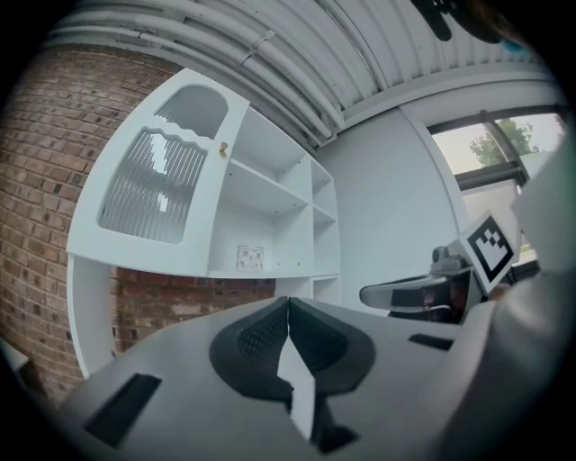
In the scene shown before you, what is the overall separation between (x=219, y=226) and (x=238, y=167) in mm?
277

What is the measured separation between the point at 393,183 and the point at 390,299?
116.1 cm

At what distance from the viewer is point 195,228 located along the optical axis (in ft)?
0.85

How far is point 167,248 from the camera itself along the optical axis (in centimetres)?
21.4

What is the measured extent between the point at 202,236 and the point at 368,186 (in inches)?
48.89

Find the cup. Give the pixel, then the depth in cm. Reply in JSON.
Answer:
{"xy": [249, 257], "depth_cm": 61.5}

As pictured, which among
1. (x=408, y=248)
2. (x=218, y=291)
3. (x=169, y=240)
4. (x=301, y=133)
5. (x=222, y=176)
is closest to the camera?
(x=169, y=240)

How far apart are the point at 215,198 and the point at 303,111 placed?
3.886ft

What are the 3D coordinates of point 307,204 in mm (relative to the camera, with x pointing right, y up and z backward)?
(90, 121, -627)

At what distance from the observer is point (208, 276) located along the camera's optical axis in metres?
0.27

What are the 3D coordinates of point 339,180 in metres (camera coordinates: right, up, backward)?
(0.516, 0.502, -1.266)

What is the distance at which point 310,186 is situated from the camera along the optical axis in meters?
0.67

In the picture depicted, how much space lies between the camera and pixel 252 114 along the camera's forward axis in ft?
1.56

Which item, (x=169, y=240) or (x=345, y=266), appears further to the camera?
(x=345, y=266)

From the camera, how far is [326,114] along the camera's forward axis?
1.22 m

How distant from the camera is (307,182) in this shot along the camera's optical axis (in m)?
0.67

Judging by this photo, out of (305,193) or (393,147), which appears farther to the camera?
(393,147)

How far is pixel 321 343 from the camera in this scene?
0.208 ft
